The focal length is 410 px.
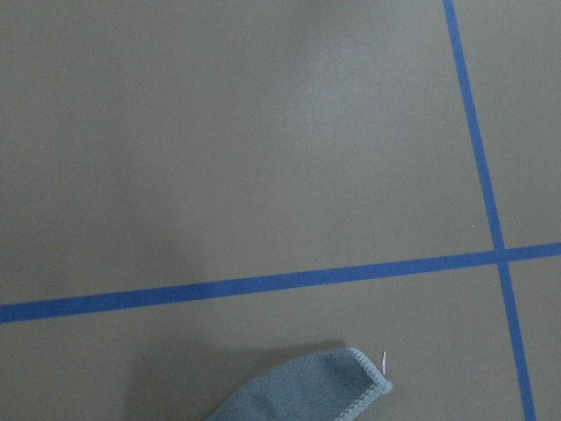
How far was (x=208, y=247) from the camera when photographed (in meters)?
0.262

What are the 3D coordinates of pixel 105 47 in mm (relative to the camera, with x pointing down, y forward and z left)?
(-109, 268, 115)

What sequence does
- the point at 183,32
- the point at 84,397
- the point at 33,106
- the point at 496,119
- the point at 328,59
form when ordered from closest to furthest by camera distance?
the point at 84,397 → the point at 33,106 → the point at 183,32 → the point at 328,59 → the point at 496,119

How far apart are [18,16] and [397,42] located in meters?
0.269

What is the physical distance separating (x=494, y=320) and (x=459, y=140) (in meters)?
0.140

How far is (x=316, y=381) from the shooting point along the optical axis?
10.13 inches

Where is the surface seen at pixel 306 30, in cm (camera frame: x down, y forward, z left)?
(-13.8, 30.8, -1.9)

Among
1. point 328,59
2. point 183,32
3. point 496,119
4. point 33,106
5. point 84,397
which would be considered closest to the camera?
point 84,397

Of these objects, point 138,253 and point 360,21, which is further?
point 360,21

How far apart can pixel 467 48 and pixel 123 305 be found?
333 mm

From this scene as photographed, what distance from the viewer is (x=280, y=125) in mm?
289

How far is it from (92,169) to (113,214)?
3.1 cm

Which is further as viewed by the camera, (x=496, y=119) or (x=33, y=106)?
(x=496, y=119)

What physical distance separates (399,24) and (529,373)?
0.945 ft

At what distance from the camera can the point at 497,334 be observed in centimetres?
30.3

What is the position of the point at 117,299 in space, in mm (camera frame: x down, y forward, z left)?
(52, 243, 97)

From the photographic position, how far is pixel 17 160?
0.243 metres

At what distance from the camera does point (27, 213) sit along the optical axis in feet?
0.786

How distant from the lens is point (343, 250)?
0.931 feet

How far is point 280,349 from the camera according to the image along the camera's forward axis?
0.261m

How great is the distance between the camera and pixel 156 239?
255 millimetres

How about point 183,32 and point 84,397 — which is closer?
point 84,397

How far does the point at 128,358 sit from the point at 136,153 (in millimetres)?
125
